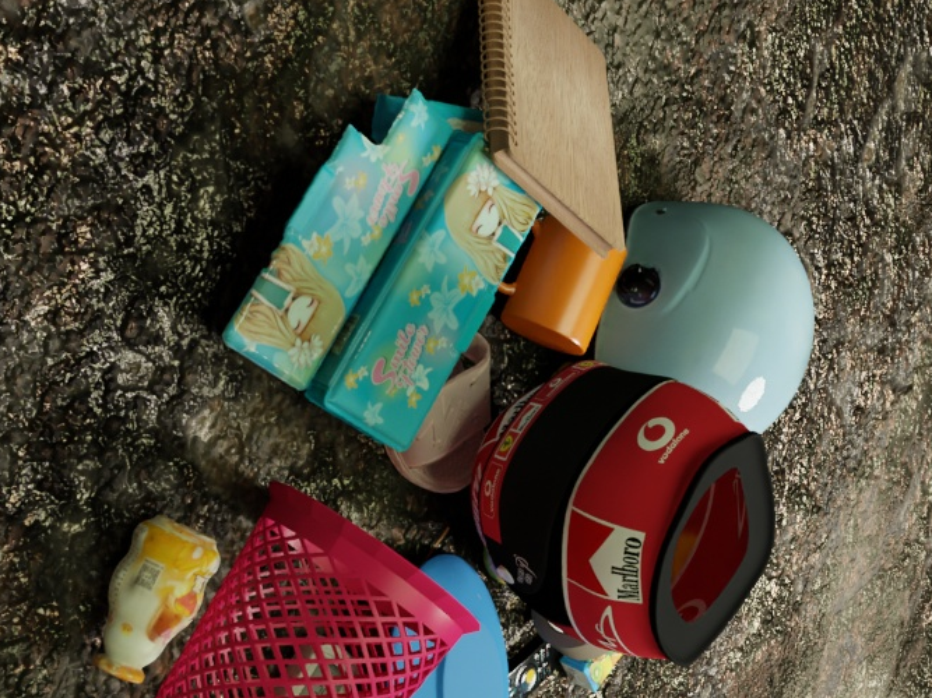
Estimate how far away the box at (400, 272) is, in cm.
90.9
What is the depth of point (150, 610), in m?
0.839
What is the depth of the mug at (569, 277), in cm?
108.5
